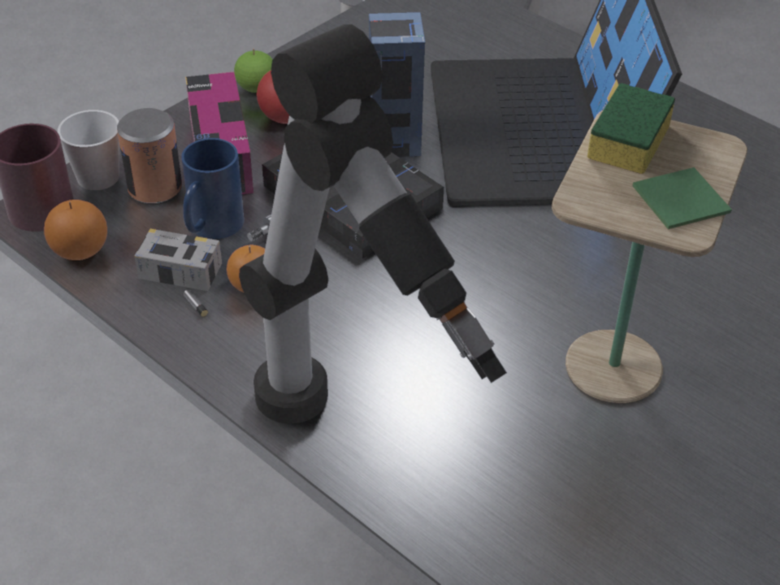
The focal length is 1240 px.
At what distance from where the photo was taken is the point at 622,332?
141.3 centimetres

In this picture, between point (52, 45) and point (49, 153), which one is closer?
point (49, 153)

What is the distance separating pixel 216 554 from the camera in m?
2.281

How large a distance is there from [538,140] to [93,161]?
617 millimetres

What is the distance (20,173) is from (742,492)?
94.9 cm

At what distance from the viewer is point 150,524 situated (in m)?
2.327

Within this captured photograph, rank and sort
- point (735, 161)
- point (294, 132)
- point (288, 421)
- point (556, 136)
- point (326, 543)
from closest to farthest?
1. point (294, 132)
2. point (735, 161)
3. point (288, 421)
4. point (556, 136)
5. point (326, 543)

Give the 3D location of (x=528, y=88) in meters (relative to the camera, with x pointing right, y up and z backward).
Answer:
(0.207, 0.306, -1.852)

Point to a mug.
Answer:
(212, 189)

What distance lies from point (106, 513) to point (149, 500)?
0.269ft

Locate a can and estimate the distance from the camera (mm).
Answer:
(149, 155), 1610 mm

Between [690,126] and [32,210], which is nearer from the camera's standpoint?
[690,126]

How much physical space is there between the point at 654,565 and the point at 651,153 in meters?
0.421

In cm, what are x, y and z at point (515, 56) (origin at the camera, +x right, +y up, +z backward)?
(19.6, 36.9, -193.6)

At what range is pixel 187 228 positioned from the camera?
1571mm

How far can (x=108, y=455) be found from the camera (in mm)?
2443

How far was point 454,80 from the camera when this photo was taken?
1867mm

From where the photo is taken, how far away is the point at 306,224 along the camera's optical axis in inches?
46.35

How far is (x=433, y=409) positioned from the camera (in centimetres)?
141.4
